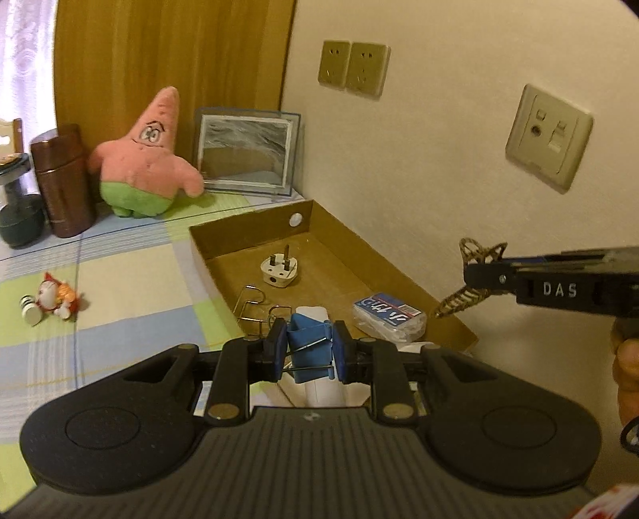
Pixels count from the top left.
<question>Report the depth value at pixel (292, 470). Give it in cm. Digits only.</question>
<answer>4.4</answer>
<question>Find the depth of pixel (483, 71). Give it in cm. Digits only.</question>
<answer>25.2</answer>
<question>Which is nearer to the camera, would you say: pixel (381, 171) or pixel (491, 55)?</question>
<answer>pixel (491, 55)</answer>
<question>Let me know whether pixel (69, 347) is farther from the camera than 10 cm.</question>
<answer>Yes.</answer>
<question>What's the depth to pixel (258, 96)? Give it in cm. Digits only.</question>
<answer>59.5</answer>
